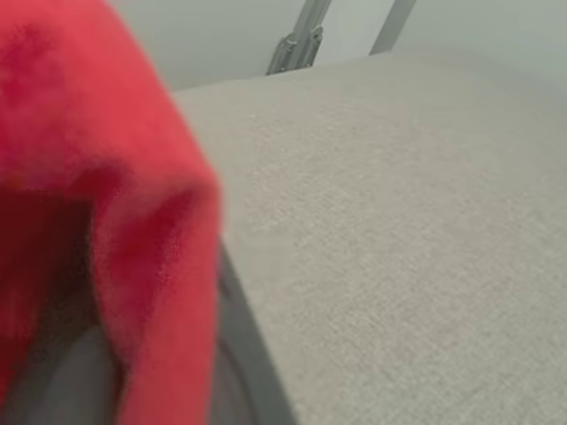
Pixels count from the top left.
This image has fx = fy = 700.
Measure point 408,39 to the seat at pixel 523,353, straight line. Reply in plain English.
=> The Euclidean distance from point 408,39 to the seat at pixel 523,353 measures 71.9 centimeters.
Say how much deeper point 408,39 sits than point 446,189. Reply in plain English.
=> Along the depth axis, point 408,39 lies beyond point 446,189 by 52.1 centimeters.
Can you estimate how far point 499,309 is from point 488,184? Reply in plain English.
=> The vector from point 488,184 to point 499,309 has a length of 14.9 centimeters.
Depth estimate for the seat at pixel 523,353, please. Reply in plain English.
=> The seat at pixel 523,353 is at a depth of 39.0 centimeters.
